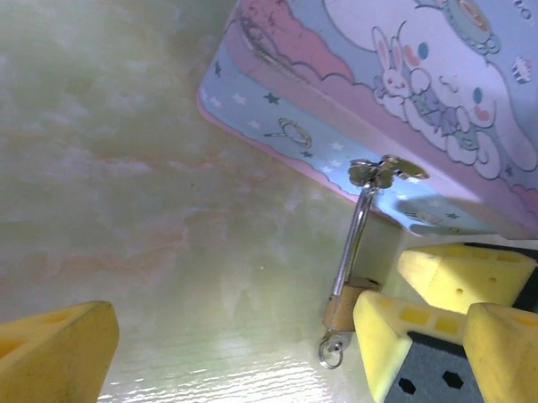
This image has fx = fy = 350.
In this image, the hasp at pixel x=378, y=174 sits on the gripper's right.
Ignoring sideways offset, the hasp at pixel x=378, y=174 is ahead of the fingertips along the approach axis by 70 mm.
